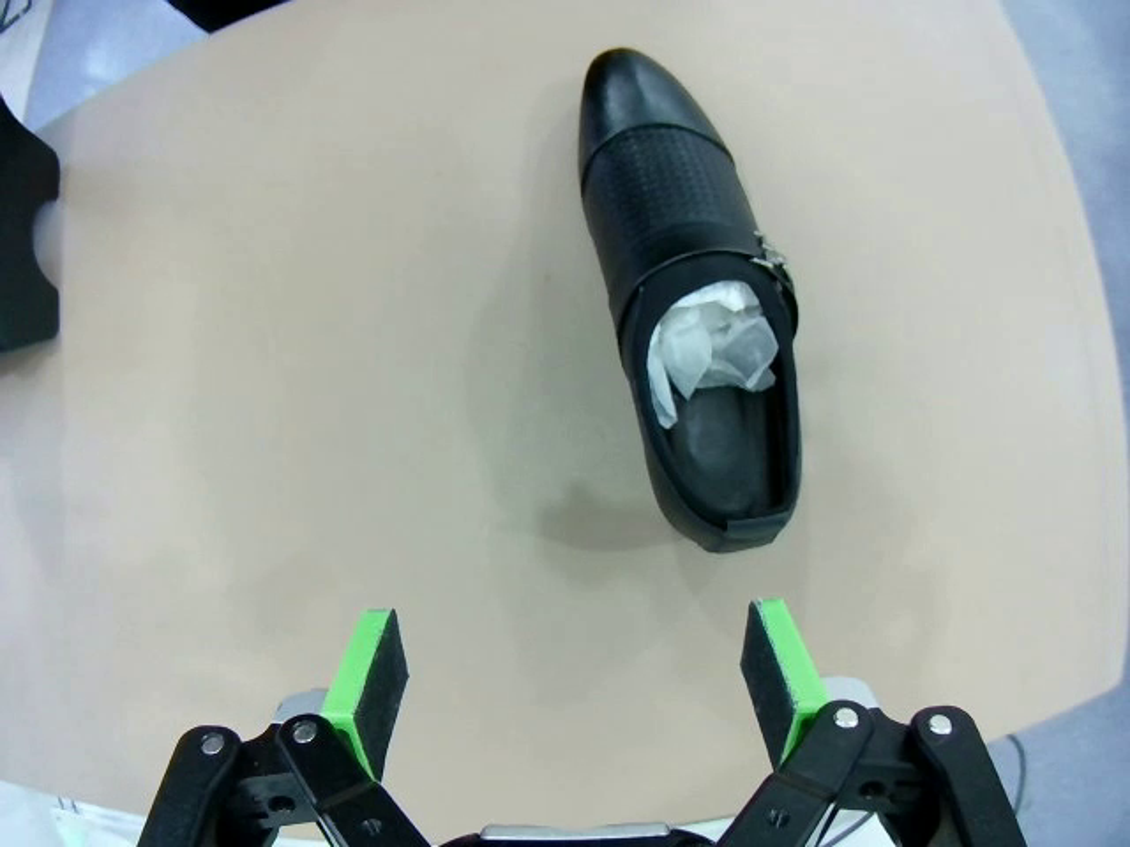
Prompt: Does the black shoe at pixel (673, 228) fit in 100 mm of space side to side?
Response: Yes.

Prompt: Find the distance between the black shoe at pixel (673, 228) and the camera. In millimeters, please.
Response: 268 mm.

